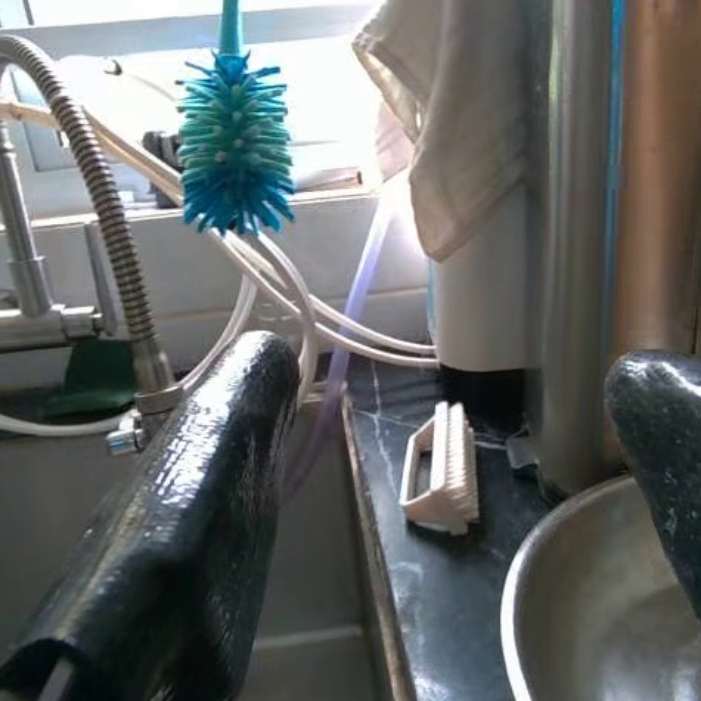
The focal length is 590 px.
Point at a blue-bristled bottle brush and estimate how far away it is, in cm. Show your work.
Location: (235, 136)
Endpoints: (183, 120), (286, 113)
Apparent size = sqrt((286 - 183)^2 + (120 - 113)^2) = 103 px
Physical size ≈ 5.0 cm
Distance = focal length * physical size / apparent size = 590 * 5.0 / 103 = 28.6 cm
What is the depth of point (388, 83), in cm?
33.6
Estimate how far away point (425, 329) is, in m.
0.45
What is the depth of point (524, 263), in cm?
32.1
